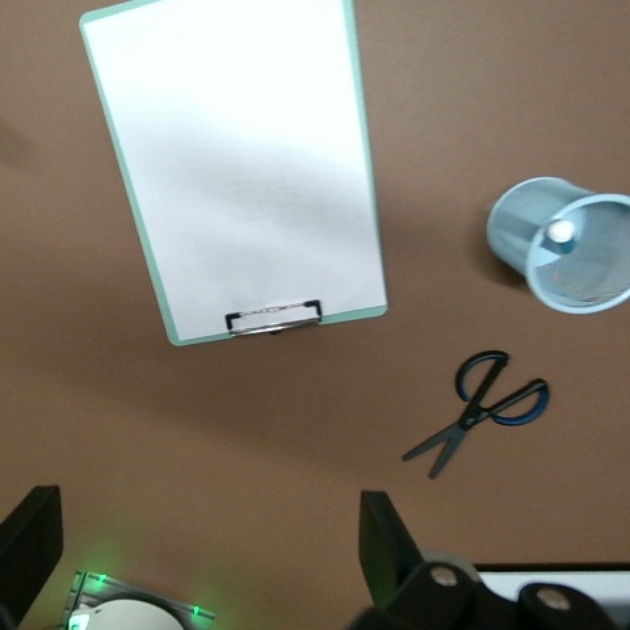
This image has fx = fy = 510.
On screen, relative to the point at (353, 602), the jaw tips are higher.
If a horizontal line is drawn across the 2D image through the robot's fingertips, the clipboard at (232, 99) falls above it.
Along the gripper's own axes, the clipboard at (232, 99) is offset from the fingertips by 0 millimeters right, 214 millimeters up and 297 millimeters forward.
